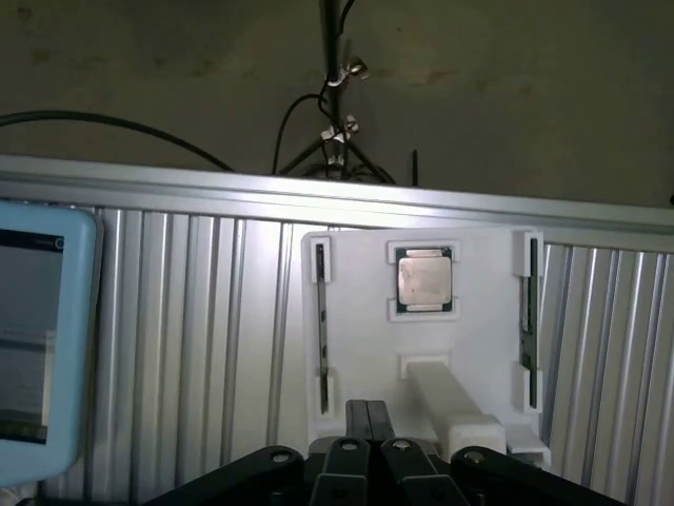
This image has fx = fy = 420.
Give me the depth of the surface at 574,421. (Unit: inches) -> Around 14.1 in.
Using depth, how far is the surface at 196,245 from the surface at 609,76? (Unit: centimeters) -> Roughly 133.4 cm.
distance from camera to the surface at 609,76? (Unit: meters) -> 1.184 m.
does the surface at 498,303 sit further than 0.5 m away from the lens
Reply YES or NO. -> NO
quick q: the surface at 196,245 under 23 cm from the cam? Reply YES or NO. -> NO
